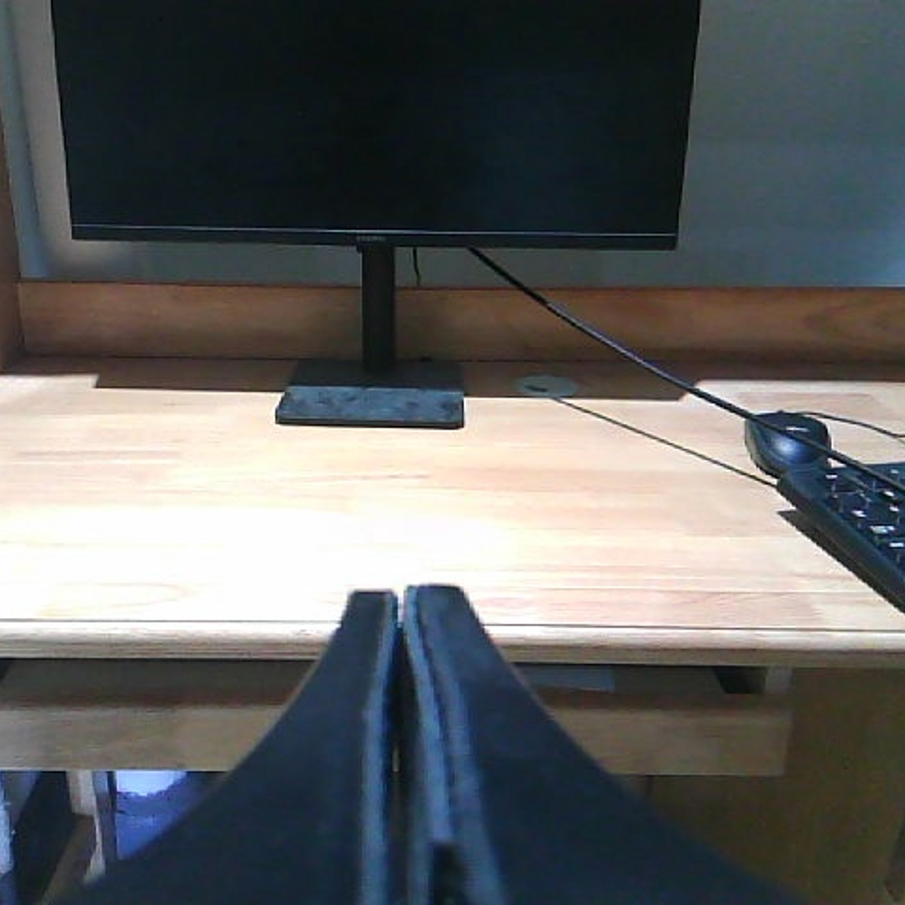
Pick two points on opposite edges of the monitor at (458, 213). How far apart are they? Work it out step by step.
True size ≈ 54.8 cm
Endpoints: (70, 213), (677, 213)
Apparent size = 677 − 70 = 607 px
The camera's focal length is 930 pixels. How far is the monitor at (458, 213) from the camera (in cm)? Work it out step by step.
Depth = focal length × true size ÷ apparent size = 930 × 54.8 ÷ 607 = 84.0 cm
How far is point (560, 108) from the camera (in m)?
0.826
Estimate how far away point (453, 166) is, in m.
0.843
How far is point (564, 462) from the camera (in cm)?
78.5
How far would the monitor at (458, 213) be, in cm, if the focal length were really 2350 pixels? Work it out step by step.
Depth = focal length × true size ÷ apparent size = 2350 × 54.8 ÷ 607 = 212.2 cm
